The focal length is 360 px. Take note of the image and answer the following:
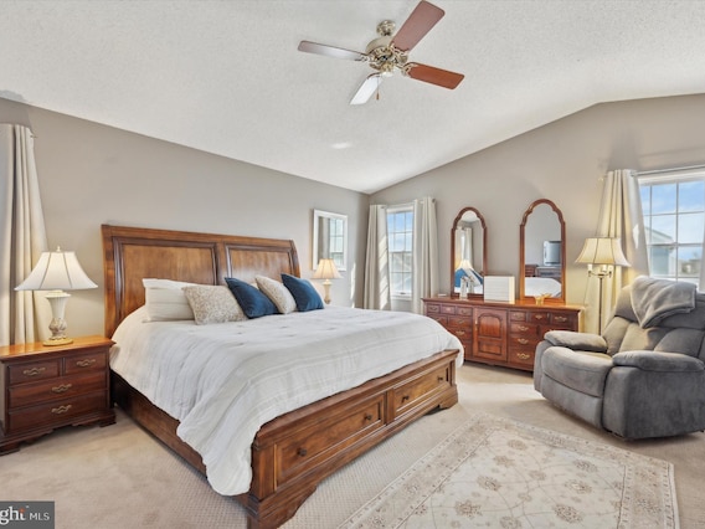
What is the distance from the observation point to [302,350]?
2.09 m

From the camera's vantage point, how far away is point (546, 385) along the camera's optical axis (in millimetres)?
3100

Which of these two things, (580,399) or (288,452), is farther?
(580,399)

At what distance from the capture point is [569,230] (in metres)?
4.21

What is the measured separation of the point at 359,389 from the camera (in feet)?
7.52

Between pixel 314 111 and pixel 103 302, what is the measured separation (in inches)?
103

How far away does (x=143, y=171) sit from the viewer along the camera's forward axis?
3574mm

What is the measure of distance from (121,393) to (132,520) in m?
1.60

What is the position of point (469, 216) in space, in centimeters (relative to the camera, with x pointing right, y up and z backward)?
(164, 67, -497)

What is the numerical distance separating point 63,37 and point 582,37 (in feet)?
11.9

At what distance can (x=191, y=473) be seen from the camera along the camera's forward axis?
2206 mm

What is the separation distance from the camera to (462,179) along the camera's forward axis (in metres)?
5.07

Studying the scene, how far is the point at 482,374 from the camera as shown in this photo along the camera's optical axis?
4.12m

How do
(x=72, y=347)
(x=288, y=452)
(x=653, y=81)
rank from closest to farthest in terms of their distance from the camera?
(x=288, y=452) < (x=72, y=347) < (x=653, y=81)

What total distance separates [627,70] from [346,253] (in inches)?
155

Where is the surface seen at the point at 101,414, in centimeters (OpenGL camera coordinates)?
(-190, -113, -281)

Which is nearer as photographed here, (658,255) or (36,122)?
(36,122)

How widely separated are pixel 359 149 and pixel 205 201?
6.16 ft

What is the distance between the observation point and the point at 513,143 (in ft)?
15.1

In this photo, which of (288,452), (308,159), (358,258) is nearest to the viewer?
(288,452)

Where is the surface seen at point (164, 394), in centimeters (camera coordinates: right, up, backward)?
(-115, -80, -228)

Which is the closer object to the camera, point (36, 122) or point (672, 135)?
point (36, 122)

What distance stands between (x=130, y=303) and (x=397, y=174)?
375cm
